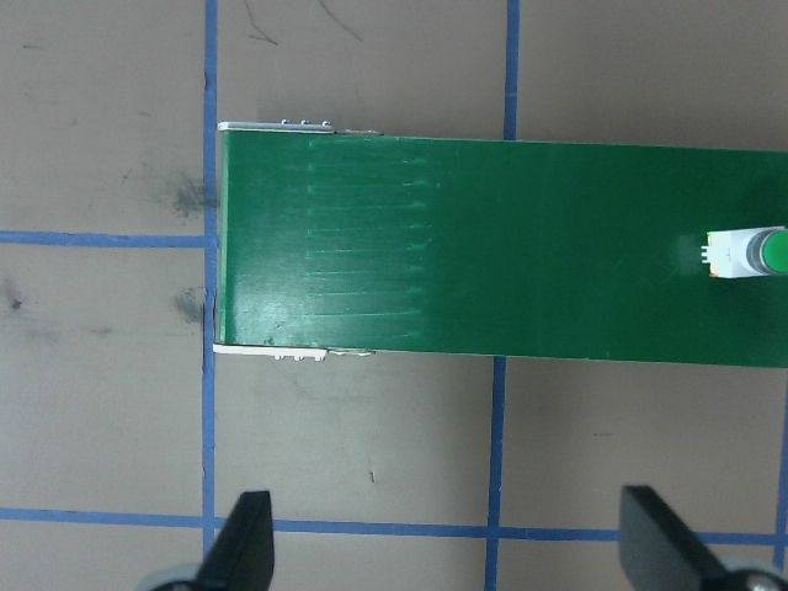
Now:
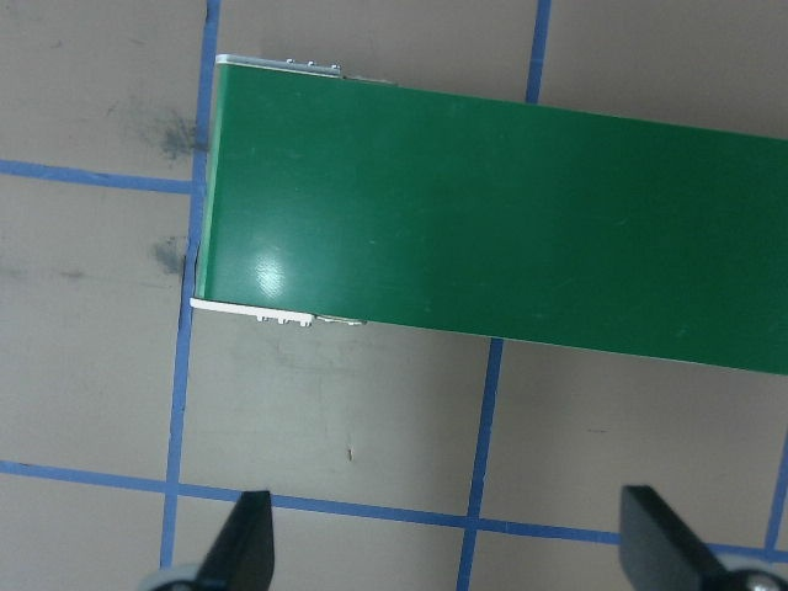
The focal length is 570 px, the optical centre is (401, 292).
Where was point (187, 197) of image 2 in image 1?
[201, 250]
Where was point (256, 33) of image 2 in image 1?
[252, 96]
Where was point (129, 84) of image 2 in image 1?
[140, 152]
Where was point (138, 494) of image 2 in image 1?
[177, 530]
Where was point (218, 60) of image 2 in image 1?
[220, 127]
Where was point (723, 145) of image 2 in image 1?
[689, 160]
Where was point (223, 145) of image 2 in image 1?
[231, 204]
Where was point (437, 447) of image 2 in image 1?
[453, 463]
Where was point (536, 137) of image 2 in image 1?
[514, 169]
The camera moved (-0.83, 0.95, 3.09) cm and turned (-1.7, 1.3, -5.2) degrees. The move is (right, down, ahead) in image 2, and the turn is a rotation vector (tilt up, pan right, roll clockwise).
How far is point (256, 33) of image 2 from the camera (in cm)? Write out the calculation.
In image 1: (252, 96)
Lens distortion: small
Corrected for the turn = (252, 96) rotated by (1.7, -1.3, 5.2) degrees = (256, 62)
Parallax in y = 62 - 33 = 29 px
Pixels from centre = 62 - 292 = -230 px
Depth = (focal length · move down - pixels from centre · move ahead) / parallax = (570 · 0.95 - (-230) · 3.09) / 29 = (541.5 - (-710.7)) / 29 = 1252.2 / 29 = 43.2 cm
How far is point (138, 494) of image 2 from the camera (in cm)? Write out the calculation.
In image 1: (177, 530)
Lens distortion: small
Corrected for the turn = (177, 530) rotated by (1.7, -1.3, 5.2) degrees = (145, 491)
Parallax in x = 145 - 138 = 7 px, too small to triangulate
Depth by eye ≈ 45.5 cm
